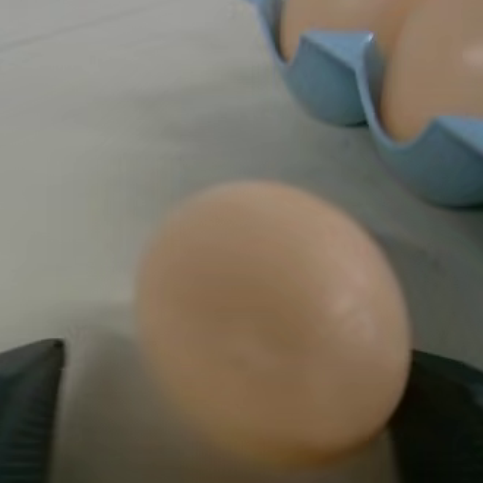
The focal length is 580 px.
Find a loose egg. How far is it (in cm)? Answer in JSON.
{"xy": [277, 316], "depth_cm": 7.9}
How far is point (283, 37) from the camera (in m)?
0.161
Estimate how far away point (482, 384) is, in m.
0.078
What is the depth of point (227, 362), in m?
0.081
